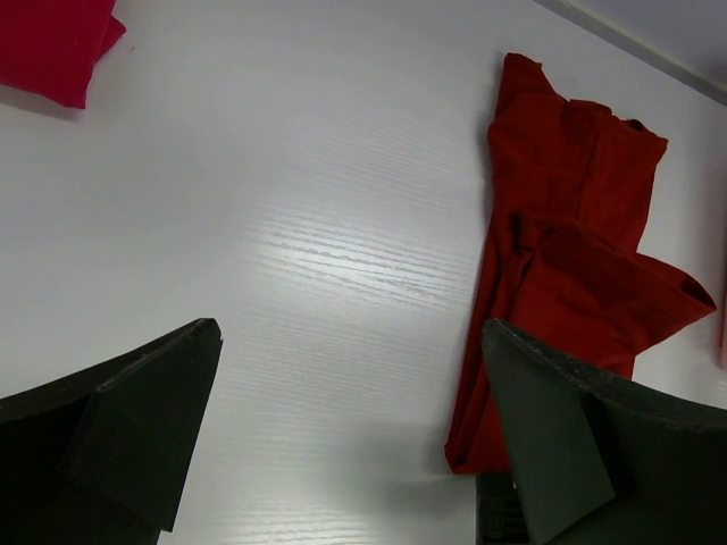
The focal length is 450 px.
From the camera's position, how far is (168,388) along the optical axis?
112 mm

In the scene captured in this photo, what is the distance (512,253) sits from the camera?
0.369m

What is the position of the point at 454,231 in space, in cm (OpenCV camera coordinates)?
(7.4, -4.0, 37.2)

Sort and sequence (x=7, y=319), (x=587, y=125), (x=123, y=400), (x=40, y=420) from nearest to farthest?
(x=40, y=420) → (x=123, y=400) → (x=7, y=319) → (x=587, y=125)

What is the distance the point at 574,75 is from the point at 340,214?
29.9 cm

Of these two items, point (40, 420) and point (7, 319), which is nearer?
point (40, 420)

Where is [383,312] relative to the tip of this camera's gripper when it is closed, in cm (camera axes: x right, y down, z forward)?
(1.8, 1.0, 19.0)

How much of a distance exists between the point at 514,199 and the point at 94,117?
0.312 m

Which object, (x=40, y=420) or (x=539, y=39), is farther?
(x=539, y=39)

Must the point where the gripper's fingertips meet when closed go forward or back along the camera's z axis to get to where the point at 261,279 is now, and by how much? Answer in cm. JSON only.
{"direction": "forward", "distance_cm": 15.7}

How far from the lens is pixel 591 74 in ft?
1.490

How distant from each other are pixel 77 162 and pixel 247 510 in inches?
9.60

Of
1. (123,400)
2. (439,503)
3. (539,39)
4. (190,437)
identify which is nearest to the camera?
(123,400)

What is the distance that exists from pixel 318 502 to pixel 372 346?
11.4cm

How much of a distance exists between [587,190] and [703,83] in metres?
0.297

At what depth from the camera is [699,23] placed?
0.473 m

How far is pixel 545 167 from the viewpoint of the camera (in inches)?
14.84

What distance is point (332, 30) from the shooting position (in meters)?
0.346

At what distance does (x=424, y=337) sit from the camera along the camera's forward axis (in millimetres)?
351

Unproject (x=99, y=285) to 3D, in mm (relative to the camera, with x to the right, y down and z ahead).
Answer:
(-162, 4, 268)

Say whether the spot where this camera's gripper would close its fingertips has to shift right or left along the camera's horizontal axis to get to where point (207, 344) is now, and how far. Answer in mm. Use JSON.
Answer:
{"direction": "left", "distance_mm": 44}

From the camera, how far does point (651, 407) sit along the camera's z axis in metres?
0.074

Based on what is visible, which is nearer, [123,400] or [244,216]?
[123,400]

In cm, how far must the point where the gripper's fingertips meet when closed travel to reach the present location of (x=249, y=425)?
18.0

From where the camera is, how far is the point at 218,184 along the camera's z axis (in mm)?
301

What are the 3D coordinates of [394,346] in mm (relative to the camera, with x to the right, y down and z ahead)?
(21, 52, 340)

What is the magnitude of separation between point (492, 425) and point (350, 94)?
273 millimetres
